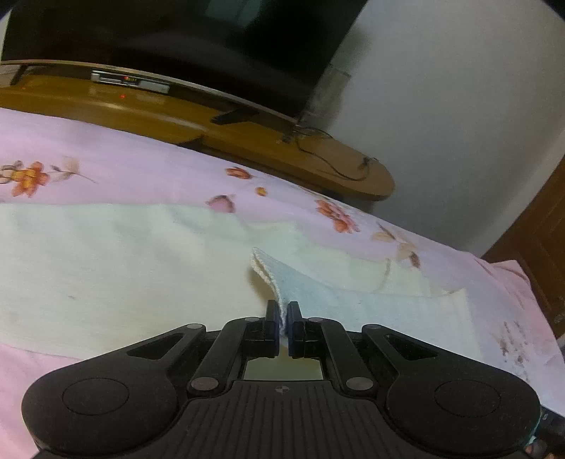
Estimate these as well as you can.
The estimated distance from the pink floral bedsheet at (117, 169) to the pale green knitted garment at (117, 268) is 5.1 inches.
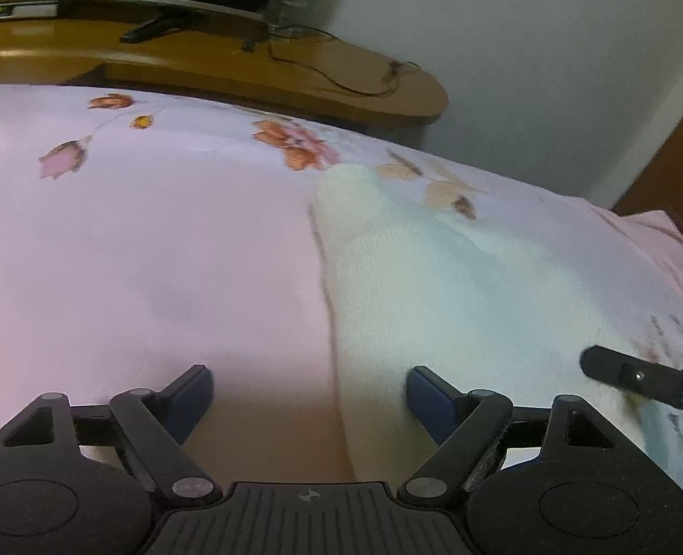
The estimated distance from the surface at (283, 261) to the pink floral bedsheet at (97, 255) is 3.8 inches.
